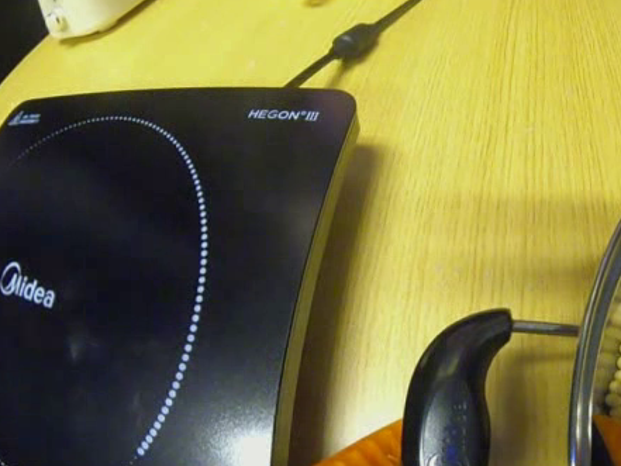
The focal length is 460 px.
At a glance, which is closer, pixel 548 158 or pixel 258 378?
pixel 258 378

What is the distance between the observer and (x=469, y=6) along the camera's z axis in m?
0.31

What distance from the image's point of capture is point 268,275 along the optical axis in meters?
0.15

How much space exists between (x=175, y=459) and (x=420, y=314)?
11.8cm

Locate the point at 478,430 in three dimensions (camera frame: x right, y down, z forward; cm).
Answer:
(3.5, 5.4, 9.3)

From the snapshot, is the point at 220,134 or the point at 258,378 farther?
the point at 220,134

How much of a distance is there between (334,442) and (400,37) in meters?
0.29

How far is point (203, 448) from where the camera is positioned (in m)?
0.13

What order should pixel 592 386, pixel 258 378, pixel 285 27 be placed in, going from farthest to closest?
pixel 285 27 > pixel 258 378 > pixel 592 386

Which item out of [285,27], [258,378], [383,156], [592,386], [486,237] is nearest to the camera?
[592,386]

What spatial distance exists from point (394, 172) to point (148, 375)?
15.7 cm

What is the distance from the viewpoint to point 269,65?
30.3cm

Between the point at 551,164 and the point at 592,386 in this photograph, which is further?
the point at 551,164

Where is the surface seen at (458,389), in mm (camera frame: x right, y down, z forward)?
(33, 43, 98)

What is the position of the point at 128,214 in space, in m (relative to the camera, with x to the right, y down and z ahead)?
(-0.081, -0.008, 0.185)

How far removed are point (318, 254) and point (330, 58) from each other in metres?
0.17

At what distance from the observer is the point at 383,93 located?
261 mm

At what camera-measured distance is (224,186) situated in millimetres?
180

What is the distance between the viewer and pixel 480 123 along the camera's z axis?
0.23 meters

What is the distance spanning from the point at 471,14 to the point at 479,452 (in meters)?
0.34

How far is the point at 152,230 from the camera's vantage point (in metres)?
0.18

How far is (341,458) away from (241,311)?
0.06 meters

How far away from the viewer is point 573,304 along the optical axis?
0.542 feet
